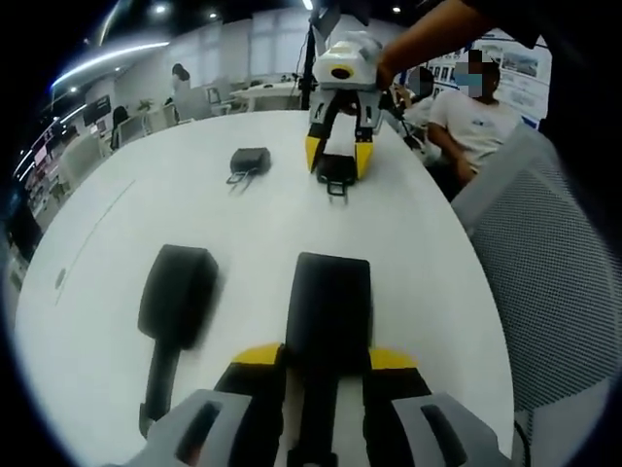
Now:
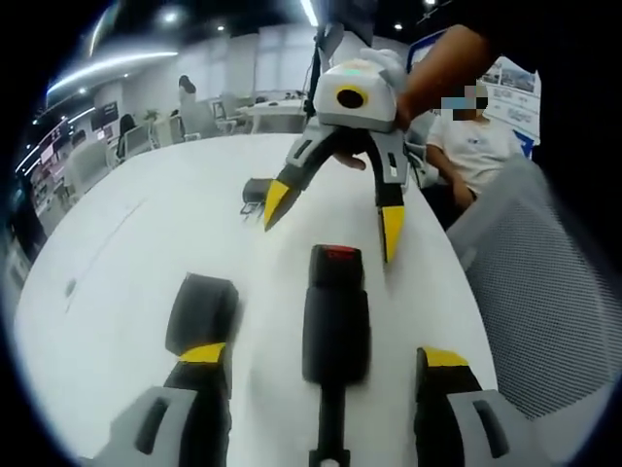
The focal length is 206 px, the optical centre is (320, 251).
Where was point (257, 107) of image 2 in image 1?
[251, 90]
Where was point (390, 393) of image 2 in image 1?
hidden
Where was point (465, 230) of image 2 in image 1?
[469, 200]
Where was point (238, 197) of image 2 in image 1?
[227, 168]
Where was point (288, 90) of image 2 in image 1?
[283, 73]
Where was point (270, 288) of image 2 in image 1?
[255, 258]
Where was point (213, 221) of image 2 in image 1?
[199, 193]
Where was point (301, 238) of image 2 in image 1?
[294, 205]
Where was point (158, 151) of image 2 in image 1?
[150, 136]
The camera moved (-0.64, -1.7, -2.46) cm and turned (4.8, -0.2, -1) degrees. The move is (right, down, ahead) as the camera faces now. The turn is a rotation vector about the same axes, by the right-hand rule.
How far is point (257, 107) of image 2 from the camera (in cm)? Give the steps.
In image 1: (251, 90)
Lens distortion: too large to triangulate
Depth by eye ≈ 156.5 cm
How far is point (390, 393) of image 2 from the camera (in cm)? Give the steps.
In image 1: hidden, so can't triangulate
Depth by eye ≈ 12.7 cm
